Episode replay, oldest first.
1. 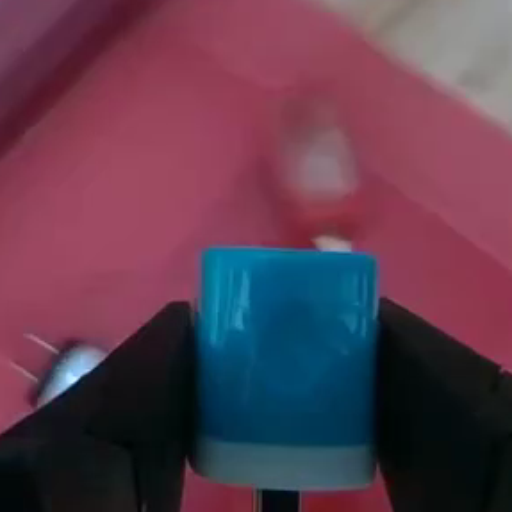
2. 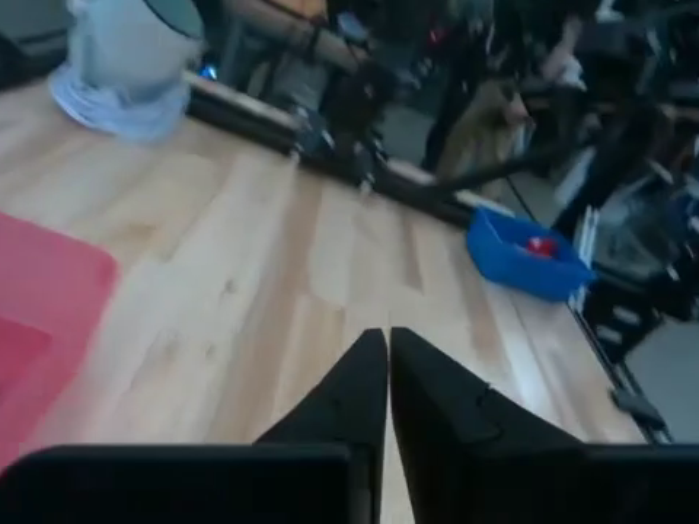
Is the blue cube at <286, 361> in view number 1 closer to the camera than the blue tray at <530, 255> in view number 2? Yes
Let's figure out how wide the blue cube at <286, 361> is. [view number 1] Approx. 2.5 cm
